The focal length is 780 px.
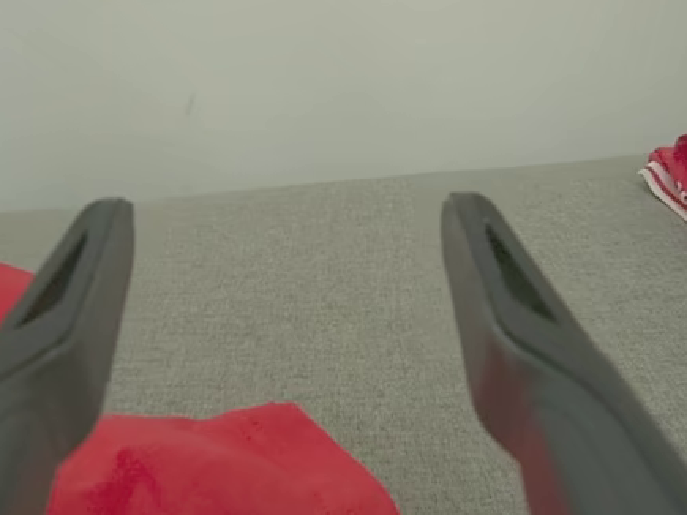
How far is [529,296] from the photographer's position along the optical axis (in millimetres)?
93

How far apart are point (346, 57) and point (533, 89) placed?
0.151 metres

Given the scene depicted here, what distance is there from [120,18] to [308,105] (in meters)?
0.162

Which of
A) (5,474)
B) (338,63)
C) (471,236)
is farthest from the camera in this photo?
(338,63)

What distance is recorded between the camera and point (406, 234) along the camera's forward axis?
39.1 centimetres

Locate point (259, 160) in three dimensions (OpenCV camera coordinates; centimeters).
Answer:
(-7.1, -8.3, 64.0)

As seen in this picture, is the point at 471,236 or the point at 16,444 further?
the point at 471,236

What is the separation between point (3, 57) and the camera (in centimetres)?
59.4

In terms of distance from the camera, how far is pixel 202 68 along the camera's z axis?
1.972 feet

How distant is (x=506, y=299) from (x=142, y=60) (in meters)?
0.560

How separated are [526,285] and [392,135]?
54.7cm

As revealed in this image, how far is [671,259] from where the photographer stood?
1.149ft

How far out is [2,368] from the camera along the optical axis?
0.079m

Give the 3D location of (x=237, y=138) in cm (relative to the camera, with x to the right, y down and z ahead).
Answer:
(-8.8, -10.0, 63.0)

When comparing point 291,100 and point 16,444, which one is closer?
point 16,444

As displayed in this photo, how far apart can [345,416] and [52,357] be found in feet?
0.666

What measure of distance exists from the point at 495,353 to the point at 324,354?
0.222m

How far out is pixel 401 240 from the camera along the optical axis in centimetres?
38.4

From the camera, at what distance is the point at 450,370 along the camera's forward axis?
0.294 meters

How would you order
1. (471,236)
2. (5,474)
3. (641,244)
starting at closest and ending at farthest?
1. (5,474)
2. (471,236)
3. (641,244)

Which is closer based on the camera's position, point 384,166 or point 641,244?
point 641,244

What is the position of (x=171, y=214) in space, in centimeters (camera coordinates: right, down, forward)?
(-10.0, -2.6, 44.2)

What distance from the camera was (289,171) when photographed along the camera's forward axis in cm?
64.4
